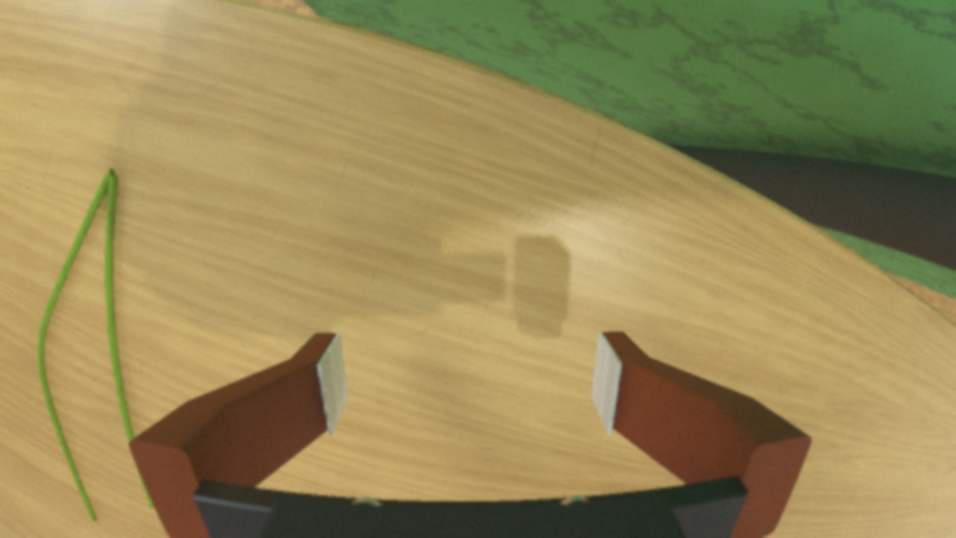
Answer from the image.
Prompt: How deep is pixel column 277, row 316 relative to the fingertips, in the gripper's pointing direction?
Response: 2.9 cm

Prompt: Must the jaws be moved left so they line up with pixel column 75, row 144?
Response: yes

Prompt: Are my finger tips less than 5 cm off from pixel column 649, row 206?
Response: no

Prompt: sideways offset pixel column 277, row 316 vs gripper
Response: left: 7.1 cm

